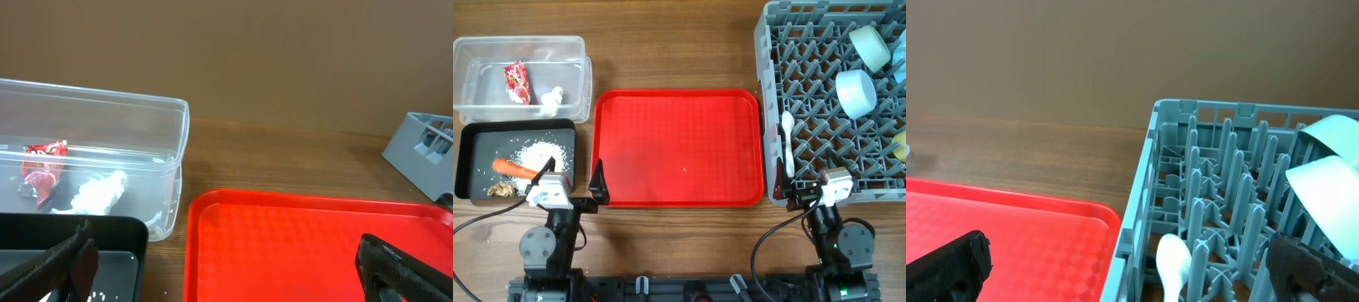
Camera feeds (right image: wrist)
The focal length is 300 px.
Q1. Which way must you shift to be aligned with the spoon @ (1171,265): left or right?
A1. Right.

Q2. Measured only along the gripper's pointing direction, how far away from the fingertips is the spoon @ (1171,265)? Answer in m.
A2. 0.112 meters.

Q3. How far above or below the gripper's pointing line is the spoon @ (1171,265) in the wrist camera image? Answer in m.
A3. Down: 0.132 meters.

